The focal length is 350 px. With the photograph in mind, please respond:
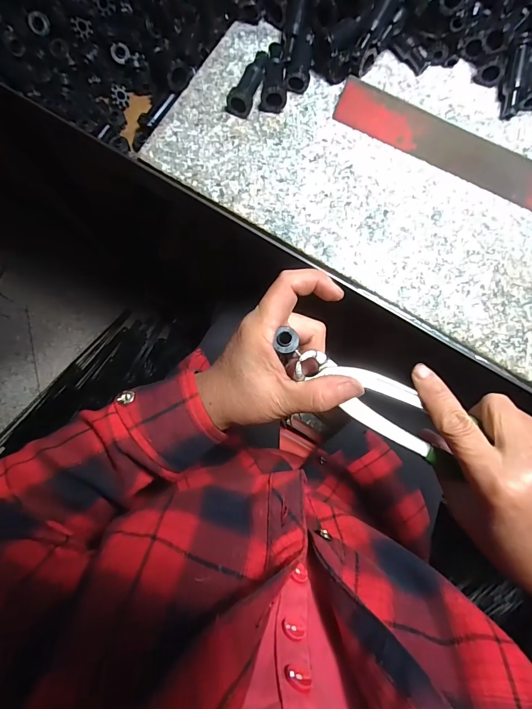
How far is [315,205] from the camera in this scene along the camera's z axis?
335mm

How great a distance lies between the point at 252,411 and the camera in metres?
0.24

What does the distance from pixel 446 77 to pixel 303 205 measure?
214 millimetres

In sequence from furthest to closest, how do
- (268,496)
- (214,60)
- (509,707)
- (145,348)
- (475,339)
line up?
(145,348), (214,60), (475,339), (268,496), (509,707)

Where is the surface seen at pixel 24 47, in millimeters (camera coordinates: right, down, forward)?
(-237, -302, 346)

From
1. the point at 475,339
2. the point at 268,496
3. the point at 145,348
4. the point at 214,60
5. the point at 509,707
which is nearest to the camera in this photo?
the point at 509,707

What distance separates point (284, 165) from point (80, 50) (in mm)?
234

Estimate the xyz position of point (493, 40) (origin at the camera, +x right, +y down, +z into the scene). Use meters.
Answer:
(0.216, -0.298, 0.334)

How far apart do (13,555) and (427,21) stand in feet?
1.78

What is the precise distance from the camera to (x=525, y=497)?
0.18m

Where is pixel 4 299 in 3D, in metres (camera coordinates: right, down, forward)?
(-0.852, -0.178, 1.148)

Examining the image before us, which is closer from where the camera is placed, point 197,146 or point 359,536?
point 359,536

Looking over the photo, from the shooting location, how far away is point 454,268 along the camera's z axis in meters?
0.33

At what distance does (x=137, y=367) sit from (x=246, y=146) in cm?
82.9

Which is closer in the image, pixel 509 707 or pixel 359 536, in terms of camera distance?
pixel 509 707

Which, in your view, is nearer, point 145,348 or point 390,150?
point 390,150

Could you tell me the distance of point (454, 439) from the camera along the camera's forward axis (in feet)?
0.68

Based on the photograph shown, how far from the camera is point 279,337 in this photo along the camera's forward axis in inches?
8.92

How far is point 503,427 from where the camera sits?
0.21 metres

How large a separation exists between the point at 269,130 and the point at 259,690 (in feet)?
1.36

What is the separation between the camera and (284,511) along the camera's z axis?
0.24 meters

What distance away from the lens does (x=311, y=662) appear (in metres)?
0.18

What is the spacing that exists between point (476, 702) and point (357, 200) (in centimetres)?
35.8
